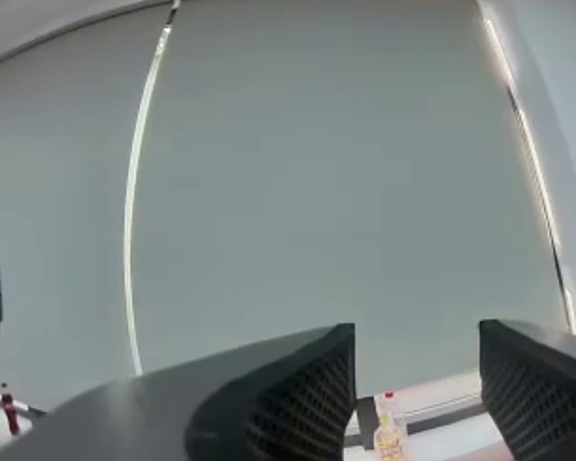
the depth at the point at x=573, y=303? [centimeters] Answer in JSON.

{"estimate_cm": 79.7}

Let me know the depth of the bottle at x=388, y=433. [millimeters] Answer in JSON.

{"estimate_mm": 842}

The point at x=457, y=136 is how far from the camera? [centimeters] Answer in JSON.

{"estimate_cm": 101.3}

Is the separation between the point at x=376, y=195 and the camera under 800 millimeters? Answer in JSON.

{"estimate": false}

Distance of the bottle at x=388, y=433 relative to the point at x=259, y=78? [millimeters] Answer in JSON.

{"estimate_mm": 1473}

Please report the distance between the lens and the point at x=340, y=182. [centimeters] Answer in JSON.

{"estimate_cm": 108.5}

